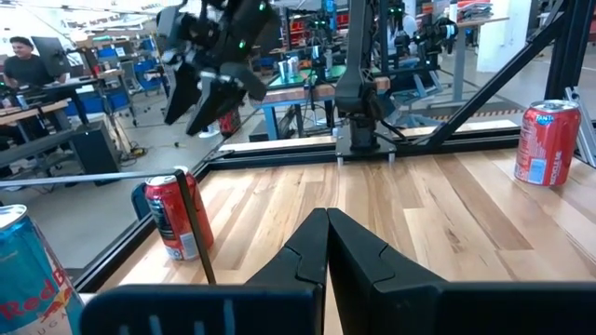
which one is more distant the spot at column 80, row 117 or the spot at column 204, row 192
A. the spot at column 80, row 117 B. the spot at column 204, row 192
A. the spot at column 80, row 117

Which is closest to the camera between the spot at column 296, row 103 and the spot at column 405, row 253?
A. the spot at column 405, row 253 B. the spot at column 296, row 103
A. the spot at column 405, row 253

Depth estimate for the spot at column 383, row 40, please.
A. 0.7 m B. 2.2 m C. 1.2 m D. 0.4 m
B. 2.2 m

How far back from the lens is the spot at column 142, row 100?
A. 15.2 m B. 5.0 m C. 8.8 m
B. 5.0 m

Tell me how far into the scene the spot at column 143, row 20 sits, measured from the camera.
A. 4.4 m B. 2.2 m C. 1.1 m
A. 4.4 m

